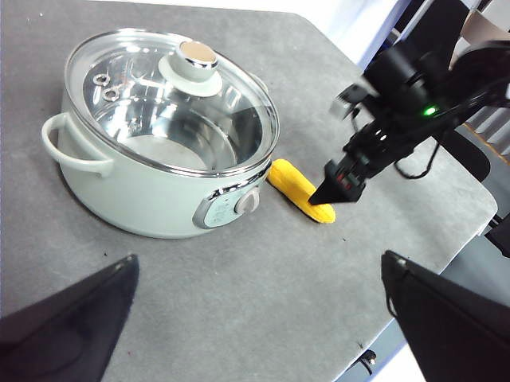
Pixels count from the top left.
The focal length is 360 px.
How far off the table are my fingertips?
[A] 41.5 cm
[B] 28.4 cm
[B] 28.4 cm
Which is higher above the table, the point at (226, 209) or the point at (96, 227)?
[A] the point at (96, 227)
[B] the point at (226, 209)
[B] the point at (226, 209)
